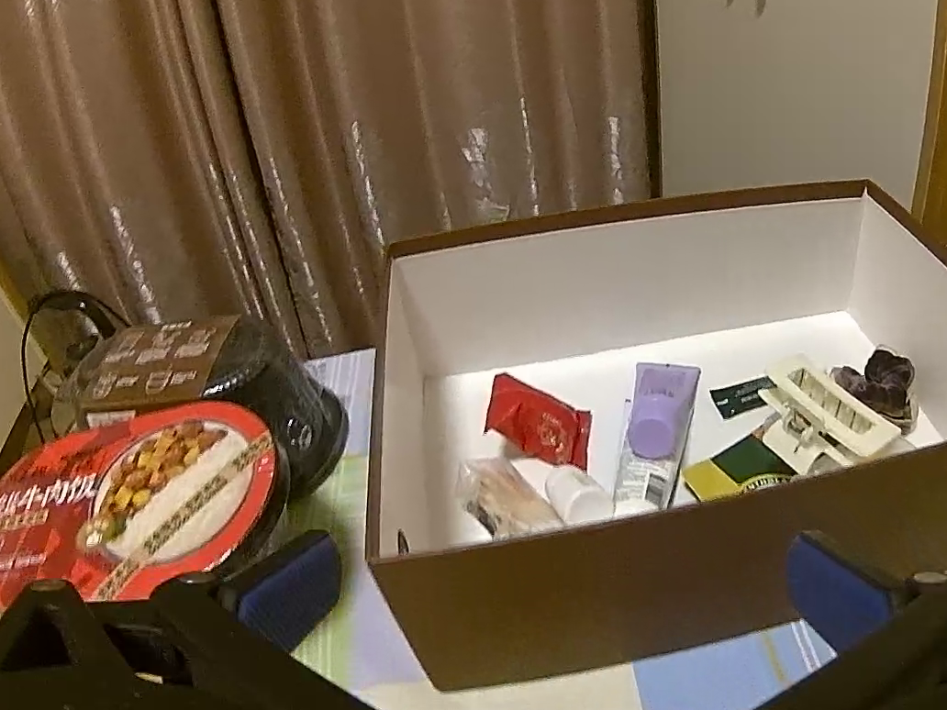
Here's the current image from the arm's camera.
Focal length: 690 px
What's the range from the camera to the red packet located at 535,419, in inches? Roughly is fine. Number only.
16

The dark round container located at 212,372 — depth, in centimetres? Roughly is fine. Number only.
37

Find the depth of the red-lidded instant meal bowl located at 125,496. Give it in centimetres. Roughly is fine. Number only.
30

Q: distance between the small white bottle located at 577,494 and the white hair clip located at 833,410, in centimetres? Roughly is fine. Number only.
15

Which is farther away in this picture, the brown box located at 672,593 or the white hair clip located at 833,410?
white hair clip

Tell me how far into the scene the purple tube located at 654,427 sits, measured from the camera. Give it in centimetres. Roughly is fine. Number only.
39

